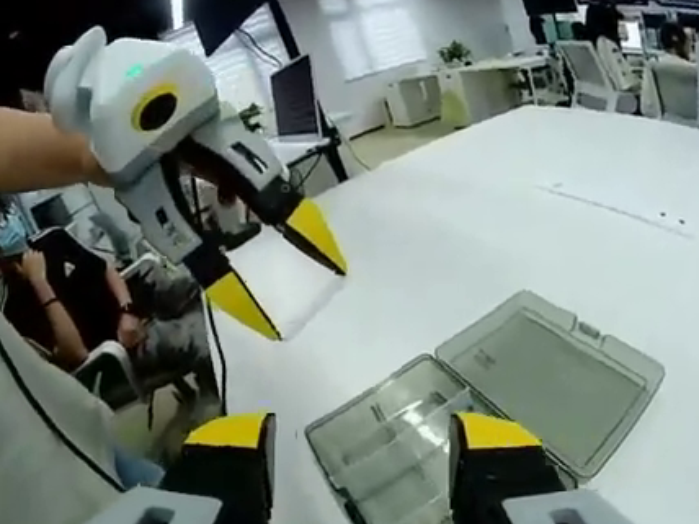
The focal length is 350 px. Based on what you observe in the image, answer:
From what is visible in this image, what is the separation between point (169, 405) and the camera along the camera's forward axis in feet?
4.688

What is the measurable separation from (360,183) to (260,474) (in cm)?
79.2

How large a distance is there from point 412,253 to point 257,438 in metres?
0.421

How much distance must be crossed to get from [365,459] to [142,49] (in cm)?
27.2

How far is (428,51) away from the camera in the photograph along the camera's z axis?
14.356ft

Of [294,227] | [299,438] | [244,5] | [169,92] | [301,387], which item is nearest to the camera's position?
[169,92]

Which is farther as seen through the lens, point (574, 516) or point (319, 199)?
point (319, 199)

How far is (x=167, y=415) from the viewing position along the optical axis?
4.502 feet

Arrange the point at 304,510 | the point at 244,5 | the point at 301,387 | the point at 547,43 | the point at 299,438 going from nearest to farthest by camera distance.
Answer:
1. the point at 304,510
2. the point at 299,438
3. the point at 301,387
4. the point at 244,5
5. the point at 547,43

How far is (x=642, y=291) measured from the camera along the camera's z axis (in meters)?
0.267

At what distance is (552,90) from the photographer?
11.312ft

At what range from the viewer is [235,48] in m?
3.490

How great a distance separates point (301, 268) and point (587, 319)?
418 mm

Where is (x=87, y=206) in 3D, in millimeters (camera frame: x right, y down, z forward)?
(-2652, -563, 2713)

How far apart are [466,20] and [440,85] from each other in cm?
190.3

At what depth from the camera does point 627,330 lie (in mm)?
242

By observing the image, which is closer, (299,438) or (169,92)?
(169,92)

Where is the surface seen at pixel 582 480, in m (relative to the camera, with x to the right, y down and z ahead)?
(0.138, 0.130, 0.138)

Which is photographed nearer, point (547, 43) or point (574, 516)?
point (574, 516)

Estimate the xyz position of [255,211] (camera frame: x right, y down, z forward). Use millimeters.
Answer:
(-55, -30, 196)

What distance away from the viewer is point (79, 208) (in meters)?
2.558

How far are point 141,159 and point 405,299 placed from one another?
0.323 metres

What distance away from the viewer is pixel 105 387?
899 millimetres
